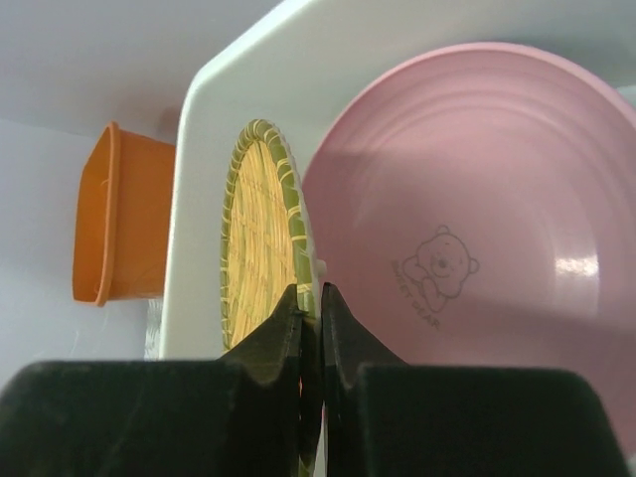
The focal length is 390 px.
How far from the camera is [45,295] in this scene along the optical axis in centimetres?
84.6

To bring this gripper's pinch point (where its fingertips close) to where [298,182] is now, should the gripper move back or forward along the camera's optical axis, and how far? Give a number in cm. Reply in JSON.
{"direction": "back", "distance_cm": 1.9}

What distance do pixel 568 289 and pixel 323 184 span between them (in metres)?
0.141

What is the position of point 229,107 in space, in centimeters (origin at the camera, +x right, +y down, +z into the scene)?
(-6.7, -10.1, 29.2)

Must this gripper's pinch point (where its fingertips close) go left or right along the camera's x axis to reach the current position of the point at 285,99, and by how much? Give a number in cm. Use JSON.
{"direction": "left", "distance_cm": 2.2}

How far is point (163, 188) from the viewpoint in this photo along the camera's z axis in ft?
1.887

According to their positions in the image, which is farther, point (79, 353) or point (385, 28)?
point (79, 353)

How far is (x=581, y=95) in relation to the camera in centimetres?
13.2

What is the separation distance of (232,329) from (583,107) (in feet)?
0.704

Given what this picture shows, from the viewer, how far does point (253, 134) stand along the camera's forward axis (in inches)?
7.13

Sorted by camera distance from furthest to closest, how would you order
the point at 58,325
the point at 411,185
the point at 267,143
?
the point at 58,325
the point at 411,185
the point at 267,143

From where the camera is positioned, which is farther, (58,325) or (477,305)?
(58,325)

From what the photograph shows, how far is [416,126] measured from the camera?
197mm

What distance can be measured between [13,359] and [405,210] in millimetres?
962

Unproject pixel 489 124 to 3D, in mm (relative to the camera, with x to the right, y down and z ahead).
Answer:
(74, -51, 167)

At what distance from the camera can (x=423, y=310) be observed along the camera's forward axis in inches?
7.88

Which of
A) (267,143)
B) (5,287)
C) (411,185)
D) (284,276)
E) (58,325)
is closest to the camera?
(267,143)

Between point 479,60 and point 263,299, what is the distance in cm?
14.9

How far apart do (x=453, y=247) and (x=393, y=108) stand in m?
0.078

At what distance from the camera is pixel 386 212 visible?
0.719ft

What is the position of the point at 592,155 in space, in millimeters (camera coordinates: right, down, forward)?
(94, -30, 133)

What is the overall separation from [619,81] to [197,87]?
0.252 meters

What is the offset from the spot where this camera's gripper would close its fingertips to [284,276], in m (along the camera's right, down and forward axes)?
(-0.014, -0.004, 0.025)

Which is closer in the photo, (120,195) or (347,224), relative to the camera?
(347,224)

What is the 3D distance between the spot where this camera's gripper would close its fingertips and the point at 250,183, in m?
0.082

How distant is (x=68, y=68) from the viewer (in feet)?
1.715

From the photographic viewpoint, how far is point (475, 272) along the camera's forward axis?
177 millimetres
